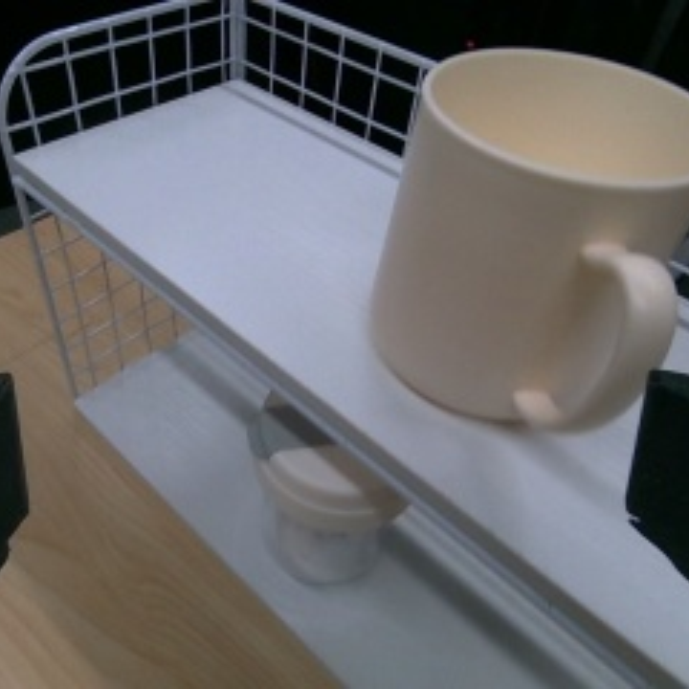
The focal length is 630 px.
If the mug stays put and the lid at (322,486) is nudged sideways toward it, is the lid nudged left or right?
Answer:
right
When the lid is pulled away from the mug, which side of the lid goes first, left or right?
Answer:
left
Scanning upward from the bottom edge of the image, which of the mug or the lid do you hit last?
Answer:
the mug
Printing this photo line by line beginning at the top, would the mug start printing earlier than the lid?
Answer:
yes
